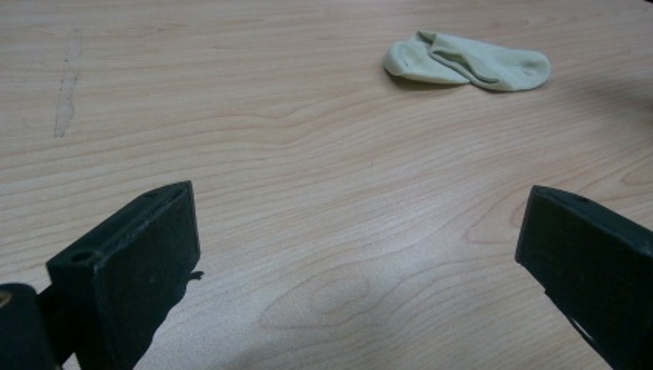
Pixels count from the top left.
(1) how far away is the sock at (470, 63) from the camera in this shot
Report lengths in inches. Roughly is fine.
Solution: 10 in
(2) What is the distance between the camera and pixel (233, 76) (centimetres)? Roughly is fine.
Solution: 24 cm
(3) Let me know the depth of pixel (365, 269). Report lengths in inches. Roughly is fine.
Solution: 5 in
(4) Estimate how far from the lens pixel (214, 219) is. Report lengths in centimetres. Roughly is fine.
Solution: 15 cm
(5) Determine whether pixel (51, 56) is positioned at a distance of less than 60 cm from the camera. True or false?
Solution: true
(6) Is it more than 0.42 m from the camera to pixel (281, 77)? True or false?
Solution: false
